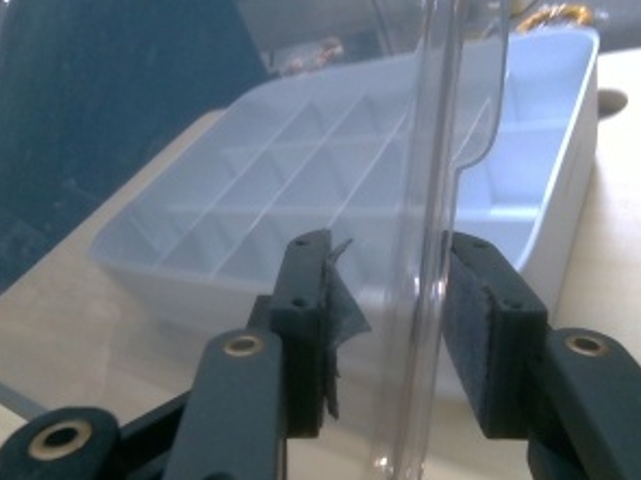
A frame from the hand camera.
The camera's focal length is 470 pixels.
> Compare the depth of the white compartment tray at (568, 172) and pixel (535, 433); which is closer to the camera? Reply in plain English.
Looks like pixel (535, 433).
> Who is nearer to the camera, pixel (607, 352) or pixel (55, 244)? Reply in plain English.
Going with pixel (607, 352).
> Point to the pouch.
No pouch in view, so I can't say.
